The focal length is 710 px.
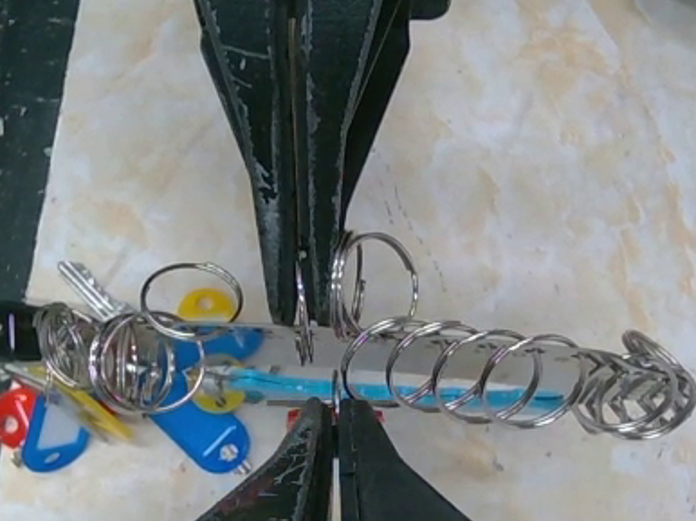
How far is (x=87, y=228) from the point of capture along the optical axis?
273 millimetres

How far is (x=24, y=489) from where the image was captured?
0.243 meters

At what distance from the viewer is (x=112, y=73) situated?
11.53 inches

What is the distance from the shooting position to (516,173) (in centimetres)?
31.5

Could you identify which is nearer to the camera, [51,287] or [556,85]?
[51,287]

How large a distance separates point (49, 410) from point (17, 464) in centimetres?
2.2

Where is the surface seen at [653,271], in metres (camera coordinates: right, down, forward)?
(0.137, 0.005, 0.315)

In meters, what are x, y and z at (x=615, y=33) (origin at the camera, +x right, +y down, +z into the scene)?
(0.129, -0.109, 0.346)

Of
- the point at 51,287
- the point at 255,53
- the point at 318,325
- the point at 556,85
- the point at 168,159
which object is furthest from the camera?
the point at 556,85

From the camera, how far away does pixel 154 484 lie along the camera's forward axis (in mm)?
252

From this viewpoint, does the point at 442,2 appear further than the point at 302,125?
Yes

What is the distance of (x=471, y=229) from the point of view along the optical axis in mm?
303

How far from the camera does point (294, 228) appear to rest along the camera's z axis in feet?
0.456

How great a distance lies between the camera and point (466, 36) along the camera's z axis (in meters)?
0.329

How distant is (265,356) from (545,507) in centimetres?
16.2

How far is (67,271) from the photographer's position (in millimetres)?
266

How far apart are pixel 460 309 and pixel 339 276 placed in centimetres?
15.7

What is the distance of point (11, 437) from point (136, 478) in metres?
0.045

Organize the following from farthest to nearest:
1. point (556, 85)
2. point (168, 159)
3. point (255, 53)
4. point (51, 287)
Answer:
point (556, 85)
point (168, 159)
point (51, 287)
point (255, 53)

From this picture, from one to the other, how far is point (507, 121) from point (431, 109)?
3.5 centimetres

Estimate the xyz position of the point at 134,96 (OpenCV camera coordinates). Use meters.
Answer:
(-0.086, -0.066, 0.292)

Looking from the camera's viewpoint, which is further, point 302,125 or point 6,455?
point 6,455

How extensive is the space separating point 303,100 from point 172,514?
179 mm
